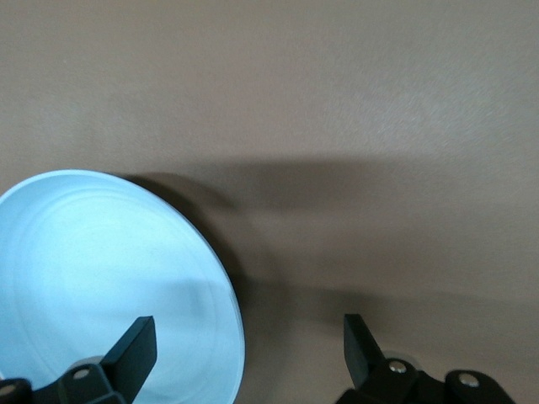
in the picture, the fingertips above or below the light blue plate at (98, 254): Below.
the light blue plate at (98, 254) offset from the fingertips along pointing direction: 61 millimetres.
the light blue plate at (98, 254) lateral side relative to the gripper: Left.
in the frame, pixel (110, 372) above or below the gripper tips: Below.
